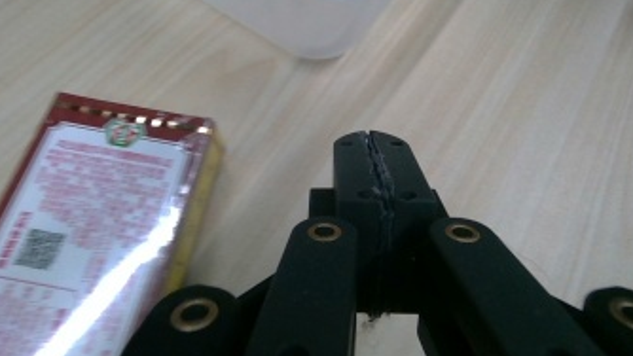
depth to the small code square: 11.8 cm
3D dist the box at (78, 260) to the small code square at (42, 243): 1.2 cm
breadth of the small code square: 1.0 cm
